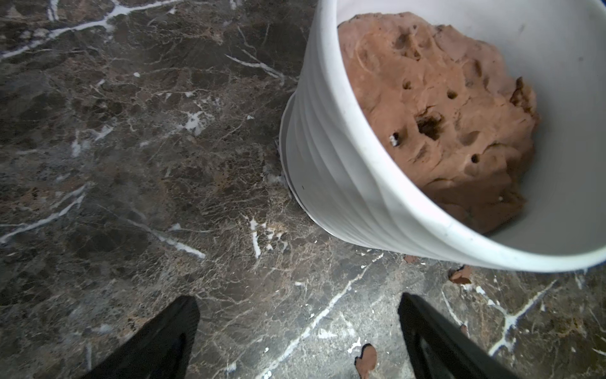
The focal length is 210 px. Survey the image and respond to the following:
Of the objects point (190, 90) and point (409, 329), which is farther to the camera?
point (190, 90)

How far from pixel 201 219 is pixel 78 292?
11.9cm

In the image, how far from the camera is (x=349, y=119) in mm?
85

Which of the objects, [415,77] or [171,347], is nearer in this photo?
[171,347]

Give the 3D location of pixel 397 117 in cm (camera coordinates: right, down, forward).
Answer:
(7.1, -4.4, 15.1)

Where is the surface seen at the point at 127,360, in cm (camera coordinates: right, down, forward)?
(-5.0, 4.8, 6.2)

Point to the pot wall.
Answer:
(327, 170)

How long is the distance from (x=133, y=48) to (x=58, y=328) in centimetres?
27.9

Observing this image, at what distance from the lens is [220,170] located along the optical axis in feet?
0.794

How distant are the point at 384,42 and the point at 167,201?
0.247 metres

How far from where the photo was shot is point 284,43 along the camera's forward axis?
0.293m

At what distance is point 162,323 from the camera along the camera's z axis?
76mm

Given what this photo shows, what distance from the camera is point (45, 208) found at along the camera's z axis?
0.204 metres

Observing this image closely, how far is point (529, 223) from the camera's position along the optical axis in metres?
0.133

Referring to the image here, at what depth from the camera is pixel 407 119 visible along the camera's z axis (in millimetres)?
151

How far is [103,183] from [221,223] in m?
0.124

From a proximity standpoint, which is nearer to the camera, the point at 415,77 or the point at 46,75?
the point at 415,77

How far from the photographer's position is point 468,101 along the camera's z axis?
16.3 centimetres
